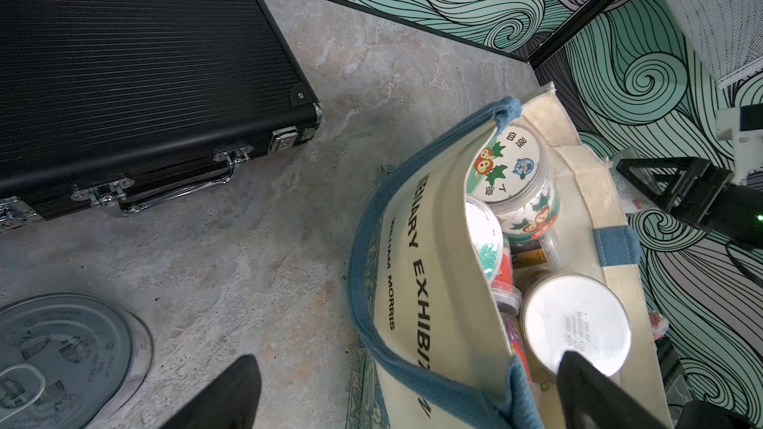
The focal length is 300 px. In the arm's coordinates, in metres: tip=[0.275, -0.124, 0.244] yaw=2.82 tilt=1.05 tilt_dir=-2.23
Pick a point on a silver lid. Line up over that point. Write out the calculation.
Silver lid: at (575, 326)
Spot straight below the gripper: (280, 363)
Gap right in the picture ≈ 0.215 m
Gap up in the picture ≈ 0.026 m
Picture right, in the arm's axes = (cos(yaw), sin(yaw)) = (cos(2.82), sin(2.82)) = (-0.949, 0.316)
Picture up, in the arm's axes = (-sin(yaw), cos(yaw)) = (-0.316, -0.949)
Move = gap right · picture right + gap up · picture up = 0.215 · (-0.949, 0.316) + 0.026 · (-0.316, -0.949) = (-0.212, 0.043) m
New position = tip + move = (0.275, -0.124) + (-0.212, 0.043) = (0.063, -0.081) m
Distance to move = √((-0.212)² + 0.043²) = 0.216 m
Lined up before the move (within 0.02 m)? 0.216 ≥ 0.02, so no
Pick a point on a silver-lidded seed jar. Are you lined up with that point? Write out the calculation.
Silver-lidded seed jar: at (57, 368)
Spot straight below the gripper: (280, 363)
Gap right in the picture ≈ -0.126 m
Gap up in the picture ≈ -0.003 m
Picture right, in the arm's axes = (cos(yaw), sin(yaw)) = (cos(2.82), sin(2.82)) = (-0.949, 0.316)
Picture up, in the arm's axes = (-sin(yaw), cos(yaw)) = (-0.316, -0.949)
Move = gap right · picture right + gap up · picture up = -0.126 · (-0.949, 0.316) + (-0.003) · (-0.316, -0.949) = (0.121, -0.037) m
New position = tip + move = (0.275, -0.124) + (0.121, -0.037) = (0.396, -0.161) m
Distance to move = √(0.121² + (-0.037)²) = 0.127 m
Lined up (within 0.02 m)? 0.127 ≥ 0.02, so no
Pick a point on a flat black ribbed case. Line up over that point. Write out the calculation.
Flat black ribbed case: at (126, 59)
Spot straight below the gripper: (280, 363)
Gap right in the picture ≈ -0.173 m
Gap up in the picture ≈ 0.209 m
Picture right, in the arm's axes = (cos(yaw), sin(yaw)) = (cos(2.82), sin(2.82)) = (-0.949, 0.316)
Picture up, in the arm's axes = (-sin(yaw), cos(yaw)) = (-0.316, -0.949)
Move = gap right · picture right + gap up · picture up = -0.173 · (-0.949, 0.316) + 0.209 · (-0.316, -0.949) = (0.098, -0.253) m
New position = tip + move = (0.275, -0.124) + (0.098, -0.253) = (0.373, -0.377) m
Distance to move = √(0.098² + (-0.253)²) = 0.271 m
Lined up before the move (within 0.02 m)? 0.271 ≥ 0.02, so no
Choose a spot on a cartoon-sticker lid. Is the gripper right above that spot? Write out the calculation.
Cartoon-sticker lid: at (511, 165)
Spot straight below the gripper: (280, 363)
Gap right in the picture ≈ 0.135 m
Gap up in the picture ≈ 0.144 m
Picture right, in the arm's axes = (cos(yaw), sin(yaw)) = (cos(2.82), sin(2.82)) = (-0.949, 0.316)
Picture up, in the arm's axes = (-sin(yaw), cos(yaw)) = (-0.316, -0.949)
Move = gap right · picture right + gap up · picture up = 0.135 · (-0.949, 0.316) + 0.144 · (-0.316, -0.949) = (-0.174, -0.094) m
New position = tip + move = (0.275, -0.124) + (-0.174, -0.094) = (0.101, -0.218) m
Distance to move = √((-0.174)² + (-0.094)²) = 0.198 m
Lined up (within 0.02 m)? 0.198 ≥ 0.02, so no
